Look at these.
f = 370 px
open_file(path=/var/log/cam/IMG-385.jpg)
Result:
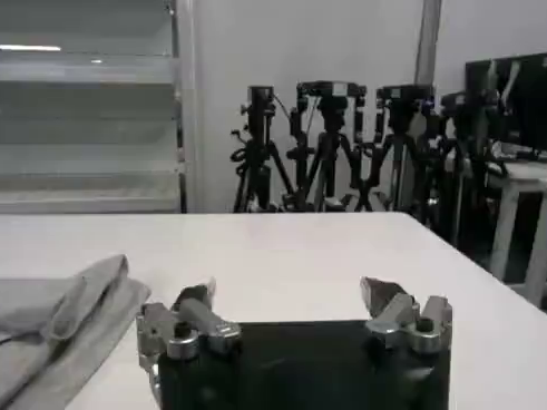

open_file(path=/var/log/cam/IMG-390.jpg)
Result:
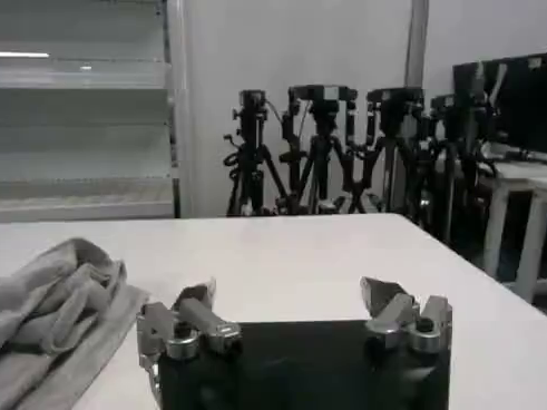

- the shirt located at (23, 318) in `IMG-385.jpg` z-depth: 37 cm.
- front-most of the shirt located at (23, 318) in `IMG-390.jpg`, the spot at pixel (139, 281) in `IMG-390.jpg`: The shirt located at (23, 318) in `IMG-390.jpg`.
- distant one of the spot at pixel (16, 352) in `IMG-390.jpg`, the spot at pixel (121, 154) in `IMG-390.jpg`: The spot at pixel (121, 154) in `IMG-390.jpg`.
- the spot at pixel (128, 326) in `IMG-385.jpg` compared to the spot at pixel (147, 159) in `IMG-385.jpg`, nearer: The spot at pixel (128, 326) in `IMG-385.jpg`.
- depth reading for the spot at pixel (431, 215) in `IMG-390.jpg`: 140 cm.
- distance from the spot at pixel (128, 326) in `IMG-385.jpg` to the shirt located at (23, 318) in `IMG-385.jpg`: 10 cm.
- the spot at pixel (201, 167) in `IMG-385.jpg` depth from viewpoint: 163 cm.
